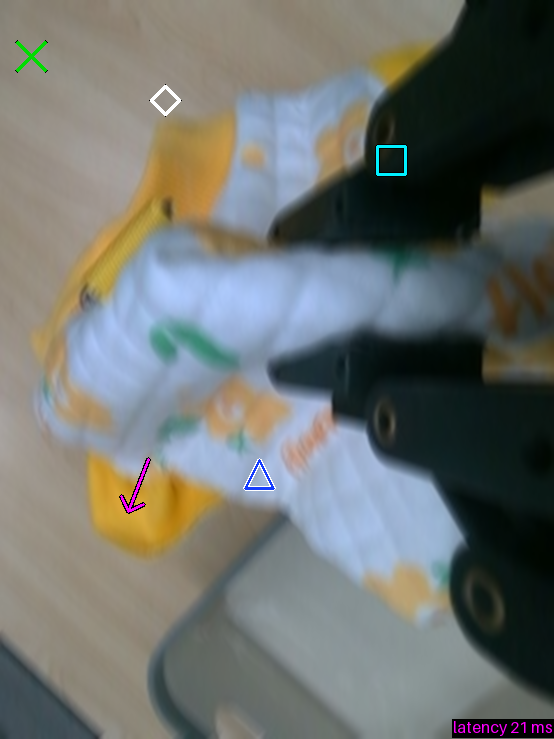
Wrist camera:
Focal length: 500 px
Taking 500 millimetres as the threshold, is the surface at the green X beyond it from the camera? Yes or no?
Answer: no
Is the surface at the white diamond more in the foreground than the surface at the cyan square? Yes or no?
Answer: no
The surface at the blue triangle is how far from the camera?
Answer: 132 millimetres
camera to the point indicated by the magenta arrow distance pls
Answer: 184 millimetres
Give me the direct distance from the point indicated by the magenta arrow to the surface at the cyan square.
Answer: 157 millimetres
